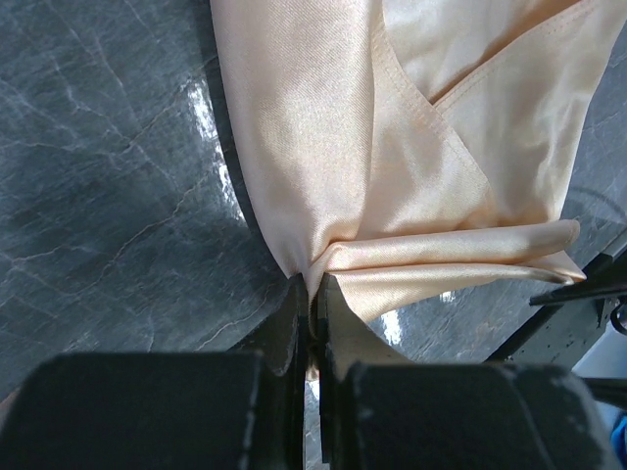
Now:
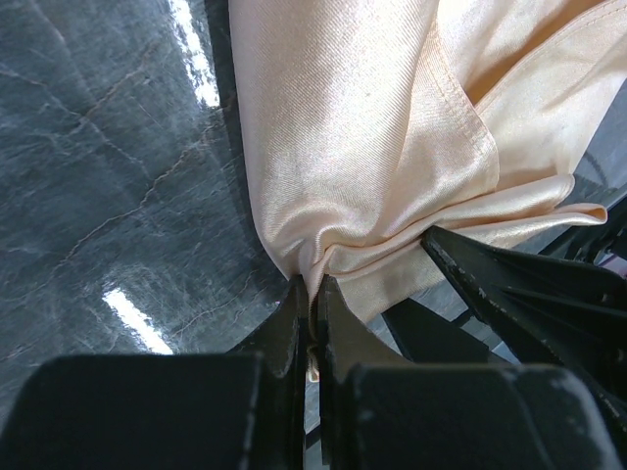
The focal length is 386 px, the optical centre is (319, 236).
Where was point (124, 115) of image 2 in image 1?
[162, 139]
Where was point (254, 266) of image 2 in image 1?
[271, 280]
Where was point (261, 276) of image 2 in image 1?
[278, 290]
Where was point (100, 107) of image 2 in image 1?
[144, 133]
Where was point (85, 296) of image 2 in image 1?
[127, 296]
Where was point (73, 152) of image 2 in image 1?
[124, 167]
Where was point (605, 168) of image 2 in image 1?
[611, 198]
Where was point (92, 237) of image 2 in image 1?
[134, 241]
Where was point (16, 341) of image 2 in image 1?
[69, 336]
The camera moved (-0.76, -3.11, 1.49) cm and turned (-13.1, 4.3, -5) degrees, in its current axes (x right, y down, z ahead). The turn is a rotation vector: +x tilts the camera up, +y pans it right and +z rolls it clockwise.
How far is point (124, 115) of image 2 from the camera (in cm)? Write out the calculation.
Same point in image 1: (162, 139)
Lens distortion: small
Corrected for the turn = (162, 139) rotated by (13.1, -4.3, 5) degrees = (124, 15)
Parallax in y = 15 - 115 = -100 px
Pixels from centre = 15 - 236 = -221 px
Depth = (focal length * move down - pixels from centre * move ahead) / parallax = (386 * (-3.11) - (-221) * 1.49) / (-100) = (-1200.46 - (-329.29)) / (-100) = -871.17 / (-100) = 8.7 cm
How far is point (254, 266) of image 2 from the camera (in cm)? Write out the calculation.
Same point in image 1: (271, 280)
Lens distortion: small
Corrected for the turn = (271, 280) rotated by (13.1, -4.3, 5) degrees = (241, 186)
Parallax in y = 186 - 266 = -80 px
Pixels from centre = 186 - 236 = -50 px
Depth = (focal length * move down - pixels from centre * move ahead) / parallax = (386 * (-3.11) - (-50) * 1.49) / (-80) = (-1200.46 - (-74.5)) / (-80) = -1125.96 / (-80) = 14.1 cm
